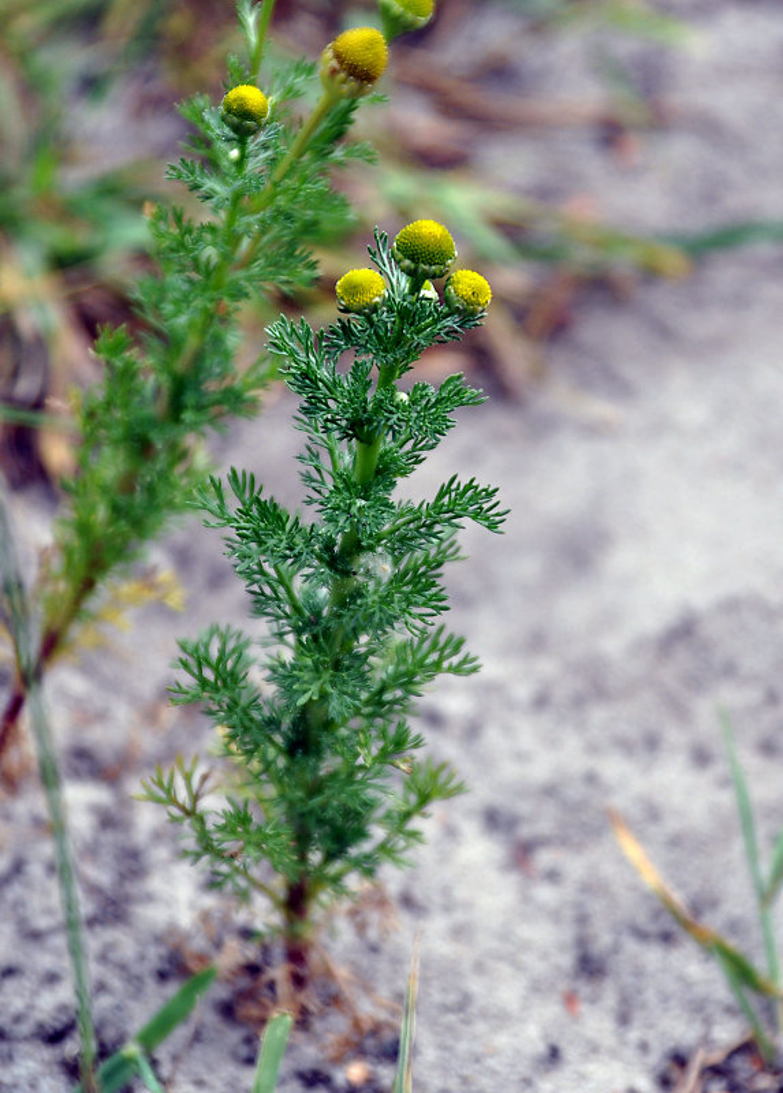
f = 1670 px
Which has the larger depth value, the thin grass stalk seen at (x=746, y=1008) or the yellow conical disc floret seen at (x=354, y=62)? The thin grass stalk
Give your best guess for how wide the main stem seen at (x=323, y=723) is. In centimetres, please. 0.3cm
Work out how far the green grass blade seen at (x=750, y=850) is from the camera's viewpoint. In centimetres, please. 25.1cm
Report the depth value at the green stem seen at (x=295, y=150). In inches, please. 8.4in
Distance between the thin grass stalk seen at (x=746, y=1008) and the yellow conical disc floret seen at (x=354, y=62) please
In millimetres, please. 144mm
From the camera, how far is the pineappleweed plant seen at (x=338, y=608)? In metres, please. 0.208m
